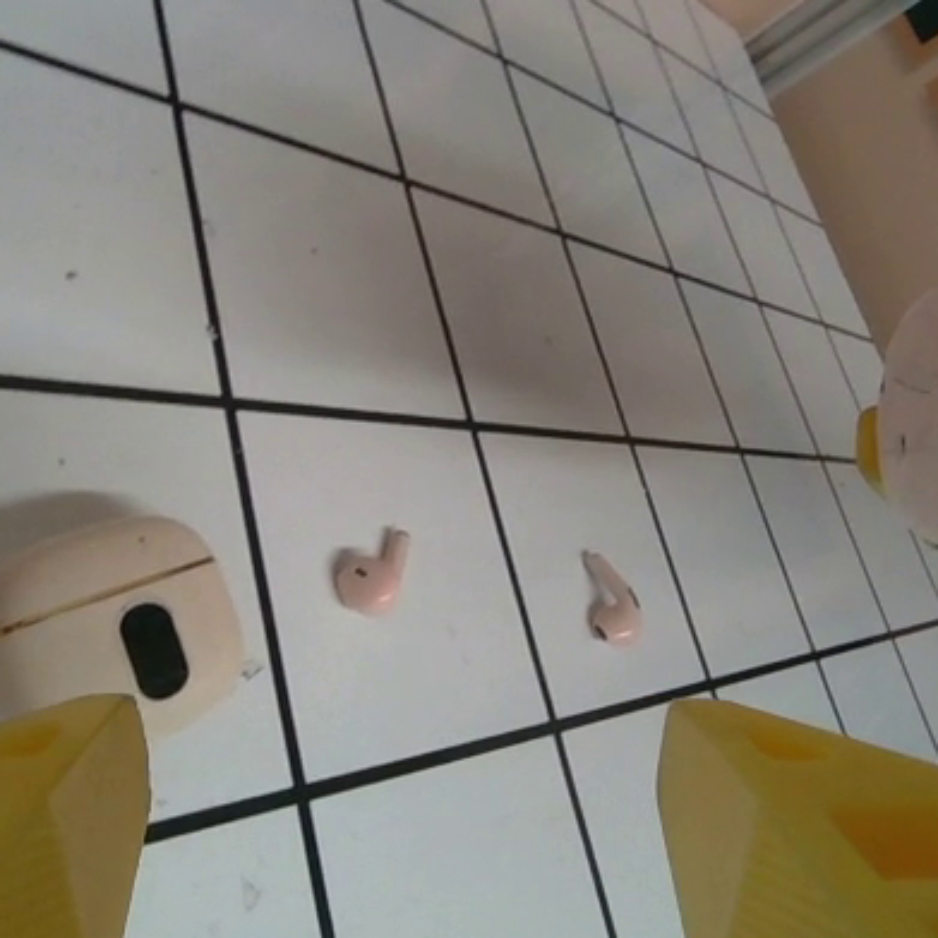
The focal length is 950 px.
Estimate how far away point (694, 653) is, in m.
0.362
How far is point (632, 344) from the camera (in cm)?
43.1
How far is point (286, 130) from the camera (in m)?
0.322
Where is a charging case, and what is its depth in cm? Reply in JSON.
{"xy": [118, 608], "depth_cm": 18.4}
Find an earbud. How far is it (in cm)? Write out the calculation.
Pixel: (615, 615)
Endpoints: (611, 565), (617, 644)
Apparent size = sqrt((617 - 611)**2 + (644 - 565)**2) = 79 px
Real size ~ 2.7 cm
Distance from the camera = focal length * real size / apparent size = 950 * 2.7 / 79 = 32.5 cm
